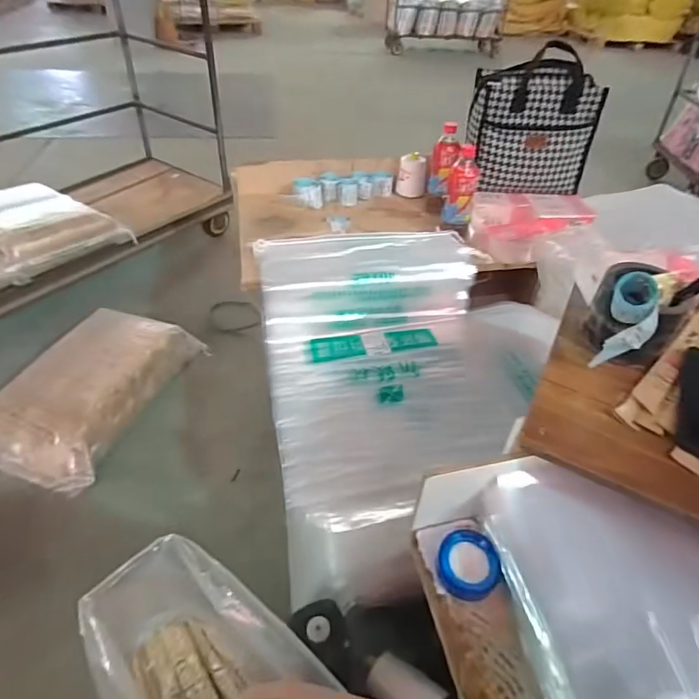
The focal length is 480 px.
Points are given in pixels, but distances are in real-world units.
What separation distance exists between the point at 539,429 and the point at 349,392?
0.43 metres

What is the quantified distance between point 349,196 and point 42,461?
3.120ft

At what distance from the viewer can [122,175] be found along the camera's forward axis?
2.02 meters

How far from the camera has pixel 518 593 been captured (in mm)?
499

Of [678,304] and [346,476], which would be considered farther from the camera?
[346,476]

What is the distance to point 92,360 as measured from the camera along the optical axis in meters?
1.23

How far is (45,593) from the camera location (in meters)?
0.93

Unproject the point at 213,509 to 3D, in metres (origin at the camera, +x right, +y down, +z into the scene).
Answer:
(-0.300, 0.351, 1.083)

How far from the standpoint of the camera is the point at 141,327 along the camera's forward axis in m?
1.36

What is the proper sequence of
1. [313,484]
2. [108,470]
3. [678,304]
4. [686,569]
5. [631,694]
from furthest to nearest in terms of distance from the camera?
[108,470] > [313,484] > [678,304] > [686,569] > [631,694]

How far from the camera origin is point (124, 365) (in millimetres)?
1235

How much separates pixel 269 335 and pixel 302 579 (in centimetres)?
44.1

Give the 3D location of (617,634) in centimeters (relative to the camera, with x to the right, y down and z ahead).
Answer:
(24.2, 25.6, 44.2)

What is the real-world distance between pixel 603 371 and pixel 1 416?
4.156 ft

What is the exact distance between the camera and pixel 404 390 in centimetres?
92.6

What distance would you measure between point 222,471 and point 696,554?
3.151 ft

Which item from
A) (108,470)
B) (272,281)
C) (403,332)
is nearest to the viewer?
(272,281)

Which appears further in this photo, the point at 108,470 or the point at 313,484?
the point at 108,470

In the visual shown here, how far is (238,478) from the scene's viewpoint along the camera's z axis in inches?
45.94

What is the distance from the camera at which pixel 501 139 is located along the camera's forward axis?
3.492 ft

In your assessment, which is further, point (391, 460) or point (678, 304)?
point (391, 460)

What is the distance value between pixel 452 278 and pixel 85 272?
46.87 inches

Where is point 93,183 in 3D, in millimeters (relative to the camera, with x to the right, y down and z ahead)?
(-1034, -672, 1920)
